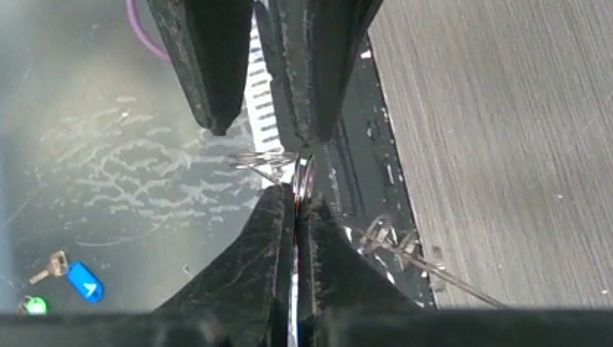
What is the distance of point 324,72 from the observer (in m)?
0.137

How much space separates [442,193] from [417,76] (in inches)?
4.04

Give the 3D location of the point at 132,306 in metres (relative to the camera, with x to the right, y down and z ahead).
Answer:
(-0.170, 0.130, 0.633)

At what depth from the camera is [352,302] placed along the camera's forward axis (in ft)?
0.274

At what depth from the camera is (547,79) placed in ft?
1.656

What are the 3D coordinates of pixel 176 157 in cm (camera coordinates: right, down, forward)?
(-12.6, -1.6, 62.2)

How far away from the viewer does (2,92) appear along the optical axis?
0.710m

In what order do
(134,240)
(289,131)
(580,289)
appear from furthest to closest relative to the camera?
1. (134,240)
2. (289,131)
3. (580,289)

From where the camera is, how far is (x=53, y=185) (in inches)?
26.60

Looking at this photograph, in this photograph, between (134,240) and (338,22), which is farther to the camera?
(134,240)

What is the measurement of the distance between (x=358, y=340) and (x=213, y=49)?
0.123m

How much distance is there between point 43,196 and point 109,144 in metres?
0.100

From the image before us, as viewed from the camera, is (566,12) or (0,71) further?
(0,71)

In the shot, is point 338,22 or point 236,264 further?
point 338,22

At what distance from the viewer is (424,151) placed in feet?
1.767

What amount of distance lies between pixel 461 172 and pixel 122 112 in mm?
345

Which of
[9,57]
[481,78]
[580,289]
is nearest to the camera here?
[580,289]

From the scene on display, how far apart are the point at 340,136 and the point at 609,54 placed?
0.751 ft

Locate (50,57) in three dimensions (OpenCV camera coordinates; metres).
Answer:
(-0.280, -0.127, 0.687)

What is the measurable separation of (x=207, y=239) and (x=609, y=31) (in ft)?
1.288

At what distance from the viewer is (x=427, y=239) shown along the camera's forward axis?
536mm

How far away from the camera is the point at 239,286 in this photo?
0.286 ft

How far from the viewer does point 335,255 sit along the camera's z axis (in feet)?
0.329
